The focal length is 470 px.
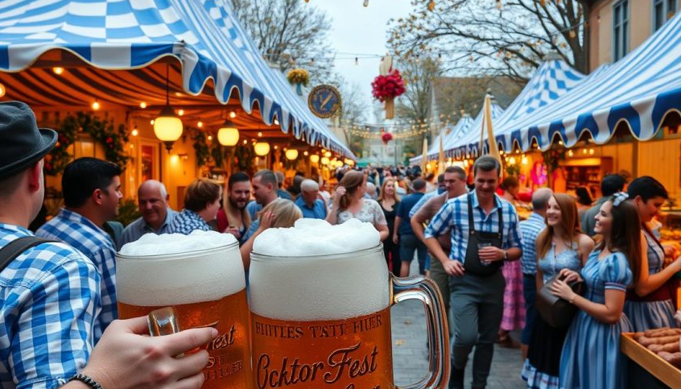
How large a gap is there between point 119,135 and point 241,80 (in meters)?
4.34

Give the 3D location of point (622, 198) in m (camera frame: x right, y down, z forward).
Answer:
(1.82, 0.03, 2.97)

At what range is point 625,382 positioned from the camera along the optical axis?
2.83 metres

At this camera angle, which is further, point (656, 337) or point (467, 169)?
point (467, 169)

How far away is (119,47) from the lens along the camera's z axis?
2.92 metres

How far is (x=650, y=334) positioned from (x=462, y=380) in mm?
1435

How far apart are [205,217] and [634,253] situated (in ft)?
9.46

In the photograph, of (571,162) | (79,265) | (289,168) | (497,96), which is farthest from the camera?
(497,96)

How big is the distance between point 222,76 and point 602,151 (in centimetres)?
1170

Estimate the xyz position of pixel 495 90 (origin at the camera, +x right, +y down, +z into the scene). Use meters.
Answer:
(9.95, -6.66, 29.80)

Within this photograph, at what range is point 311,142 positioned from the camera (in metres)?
6.75

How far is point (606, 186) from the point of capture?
4491mm

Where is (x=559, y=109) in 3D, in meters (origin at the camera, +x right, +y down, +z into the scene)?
(2.85, -1.11, 5.99)

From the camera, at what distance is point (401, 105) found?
36.3m

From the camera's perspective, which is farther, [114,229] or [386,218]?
[386,218]

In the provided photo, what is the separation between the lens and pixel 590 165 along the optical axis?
490 inches

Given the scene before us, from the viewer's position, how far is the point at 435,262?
481 centimetres

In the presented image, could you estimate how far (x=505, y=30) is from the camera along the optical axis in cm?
1462

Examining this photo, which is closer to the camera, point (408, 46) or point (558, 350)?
point (558, 350)

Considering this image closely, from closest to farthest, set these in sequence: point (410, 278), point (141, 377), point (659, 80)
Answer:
1. point (141, 377)
2. point (410, 278)
3. point (659, 80)

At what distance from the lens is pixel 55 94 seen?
563cm

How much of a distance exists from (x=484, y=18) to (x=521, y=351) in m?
12.0

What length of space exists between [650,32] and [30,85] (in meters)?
12.4
